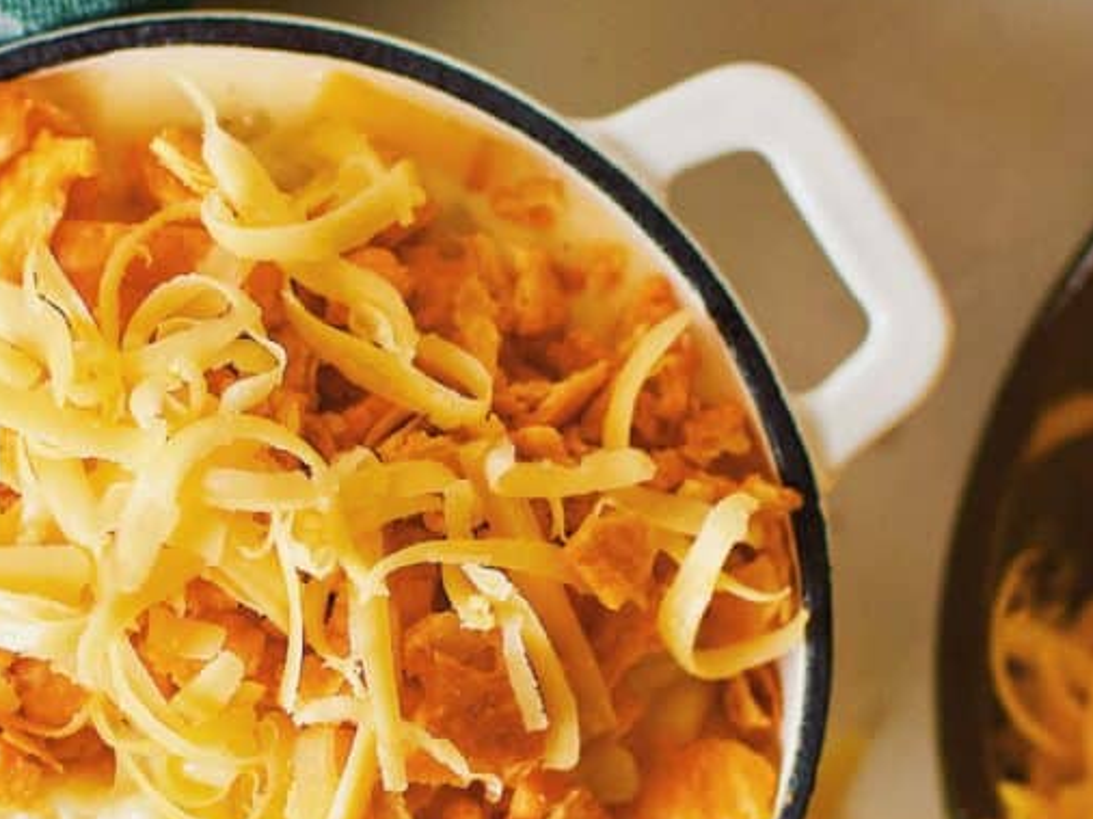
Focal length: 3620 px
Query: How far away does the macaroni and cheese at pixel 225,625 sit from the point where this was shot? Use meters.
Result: Close to 0.356 meters.
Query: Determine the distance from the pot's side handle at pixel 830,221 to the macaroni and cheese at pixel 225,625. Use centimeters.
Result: Approximately 7.6 centimeters.
